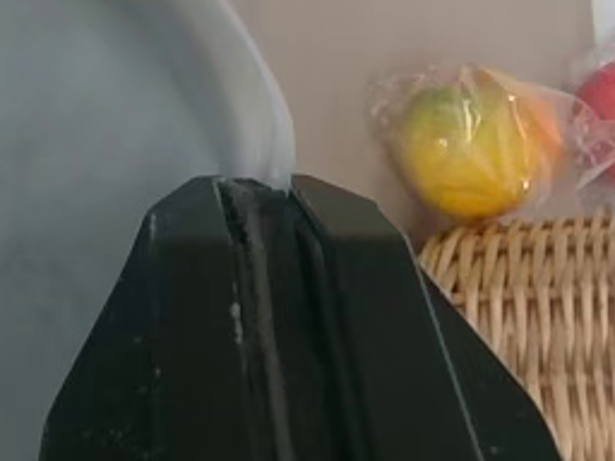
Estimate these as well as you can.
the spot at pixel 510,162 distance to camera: 0.41 m
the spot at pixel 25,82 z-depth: 0.09 m
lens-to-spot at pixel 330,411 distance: 0.07 m
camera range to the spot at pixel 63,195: 0.10 m
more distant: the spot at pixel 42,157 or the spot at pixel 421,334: The spot at pixel 42,157
